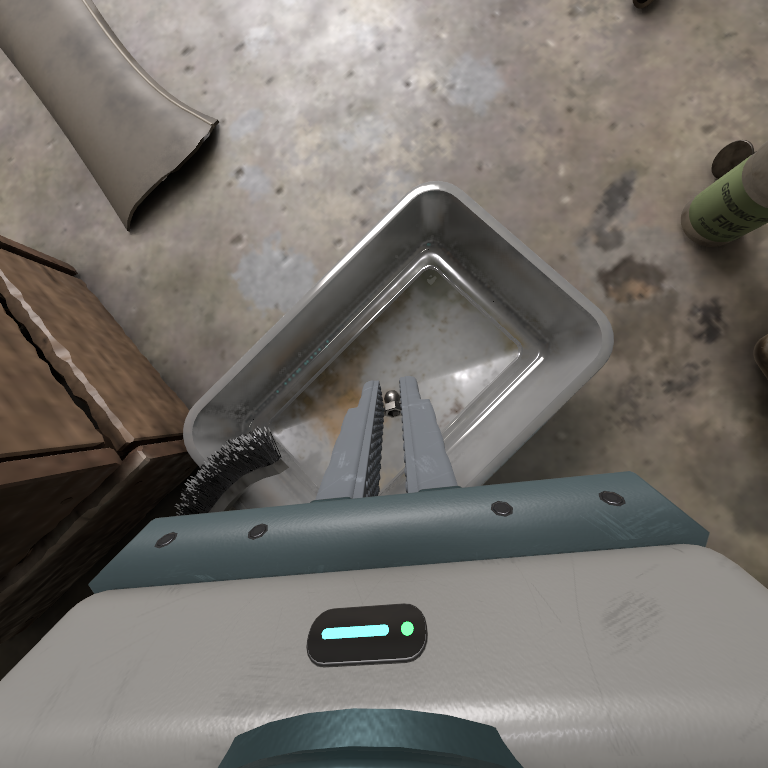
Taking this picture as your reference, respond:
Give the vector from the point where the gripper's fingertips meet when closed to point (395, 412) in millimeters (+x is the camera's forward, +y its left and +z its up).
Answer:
(1, -3, -13)

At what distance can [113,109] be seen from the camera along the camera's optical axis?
30.1cm

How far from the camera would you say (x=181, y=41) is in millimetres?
319

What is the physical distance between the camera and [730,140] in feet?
0.854

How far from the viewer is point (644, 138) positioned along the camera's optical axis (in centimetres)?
26.7

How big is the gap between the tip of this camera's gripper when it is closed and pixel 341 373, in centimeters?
7.9

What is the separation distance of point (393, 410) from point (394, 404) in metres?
0.012

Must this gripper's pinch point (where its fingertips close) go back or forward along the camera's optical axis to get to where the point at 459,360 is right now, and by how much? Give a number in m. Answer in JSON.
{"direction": "forward", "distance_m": 0.054}

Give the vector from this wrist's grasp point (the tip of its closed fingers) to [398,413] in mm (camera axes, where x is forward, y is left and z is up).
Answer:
(-1, -5, -14)

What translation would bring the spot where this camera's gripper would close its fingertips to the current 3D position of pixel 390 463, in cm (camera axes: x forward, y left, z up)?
(5.3, 0.0, -6.4)

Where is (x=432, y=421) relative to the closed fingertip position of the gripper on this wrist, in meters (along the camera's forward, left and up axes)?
(-0.074, -0.017, -0.010)

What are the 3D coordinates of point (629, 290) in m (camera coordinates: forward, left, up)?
(0.258, -0.217, 0.083)

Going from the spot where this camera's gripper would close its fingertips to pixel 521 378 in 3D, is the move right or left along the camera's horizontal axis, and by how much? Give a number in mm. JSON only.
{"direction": "right", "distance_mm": 115}

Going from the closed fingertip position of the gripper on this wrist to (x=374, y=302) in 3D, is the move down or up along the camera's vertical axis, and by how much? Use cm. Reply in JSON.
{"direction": "up", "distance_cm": 8.4}

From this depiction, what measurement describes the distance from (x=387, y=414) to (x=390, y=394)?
0.014m

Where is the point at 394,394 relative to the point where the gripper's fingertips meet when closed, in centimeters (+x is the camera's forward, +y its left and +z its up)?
(-0.2, -0.2, 0.0)

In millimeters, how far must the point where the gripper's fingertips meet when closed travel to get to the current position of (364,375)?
67

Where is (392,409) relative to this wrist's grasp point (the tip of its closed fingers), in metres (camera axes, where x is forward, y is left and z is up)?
(-0.008, 0.000, -0.010)

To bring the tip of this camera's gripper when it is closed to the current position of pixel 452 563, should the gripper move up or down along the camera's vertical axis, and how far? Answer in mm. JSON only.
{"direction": "down", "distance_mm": 28}
